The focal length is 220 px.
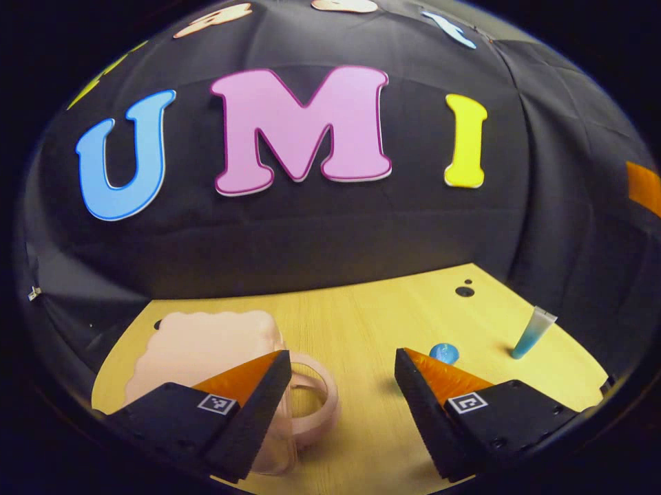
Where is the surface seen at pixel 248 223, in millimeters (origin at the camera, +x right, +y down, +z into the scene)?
(-174, -58, 445)

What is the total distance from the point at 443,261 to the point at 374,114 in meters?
0.501

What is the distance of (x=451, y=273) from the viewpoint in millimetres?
609

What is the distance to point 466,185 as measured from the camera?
484 mm

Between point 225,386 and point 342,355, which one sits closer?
point 225,386

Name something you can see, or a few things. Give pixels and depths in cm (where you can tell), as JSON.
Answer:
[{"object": "small blue jar", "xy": [444, 354]}, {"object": "wooden table", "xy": [357, 316], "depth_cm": 49.6}, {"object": "blue-to-clear tube", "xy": [532, 333]}, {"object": "small pale pink suitcase", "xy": [198, 351]}]

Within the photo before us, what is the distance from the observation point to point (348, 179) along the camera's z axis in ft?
1.405

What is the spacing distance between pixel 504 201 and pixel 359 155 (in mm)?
508

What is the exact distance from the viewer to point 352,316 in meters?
0.500

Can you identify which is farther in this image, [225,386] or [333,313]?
[333,313]

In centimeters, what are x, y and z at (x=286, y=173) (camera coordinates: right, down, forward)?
(-8.6, -16.3, 40.2)

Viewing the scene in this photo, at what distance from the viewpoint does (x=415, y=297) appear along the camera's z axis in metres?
0.537

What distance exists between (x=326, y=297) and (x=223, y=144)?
0.483 meters

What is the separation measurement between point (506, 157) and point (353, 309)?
0.691 m

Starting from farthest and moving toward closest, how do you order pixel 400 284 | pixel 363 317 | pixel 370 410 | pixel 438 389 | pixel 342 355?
pixel 400 284 → pixel 363 317 → pixel 342 355 → pixel 370 410 → pixel 438 389

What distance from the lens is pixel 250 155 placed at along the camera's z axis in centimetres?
36.4

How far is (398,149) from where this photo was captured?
1.359 ft

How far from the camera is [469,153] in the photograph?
1.453 feet
